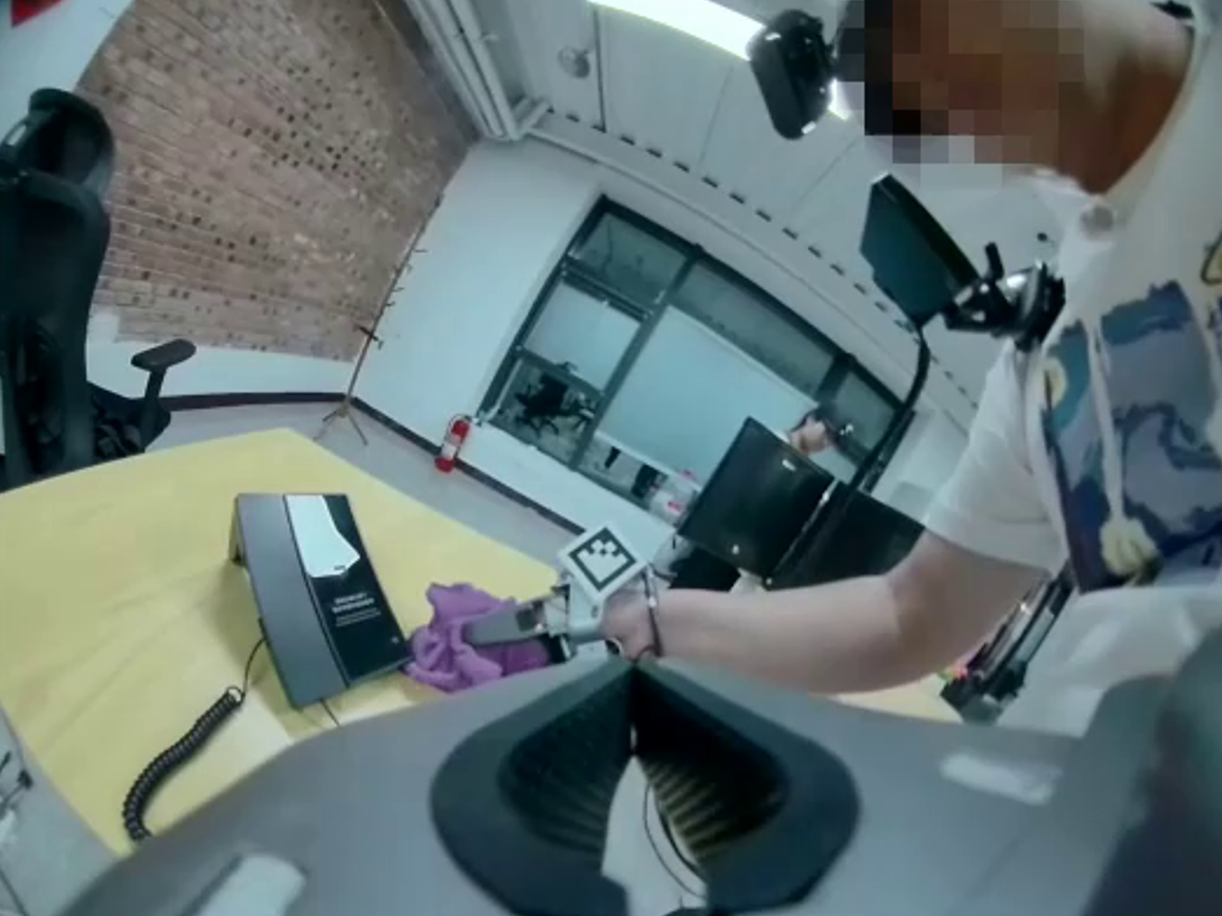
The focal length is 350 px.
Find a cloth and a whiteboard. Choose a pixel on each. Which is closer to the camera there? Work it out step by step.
Cloth: at (447, 662), depth ≈ 30.3 cm
Whiteboard: at (692, 389), depth ≈ 286.9 cm
Depths: 30.3 < 286.9
Answer: cloth
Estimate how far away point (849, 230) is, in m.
1.758
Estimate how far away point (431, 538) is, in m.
0.509
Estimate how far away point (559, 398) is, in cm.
282.6
